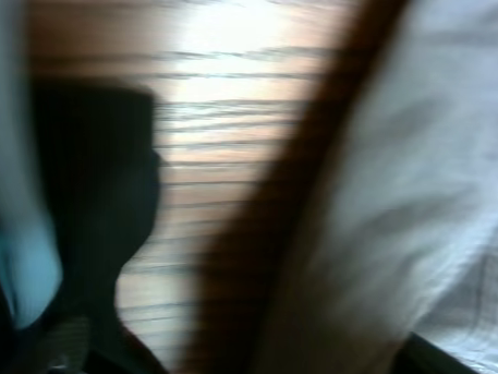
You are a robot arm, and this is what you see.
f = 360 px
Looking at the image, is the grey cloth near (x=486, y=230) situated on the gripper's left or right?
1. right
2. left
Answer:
1. right
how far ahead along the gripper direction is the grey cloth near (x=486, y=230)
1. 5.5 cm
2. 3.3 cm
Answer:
2. 3.3 cm
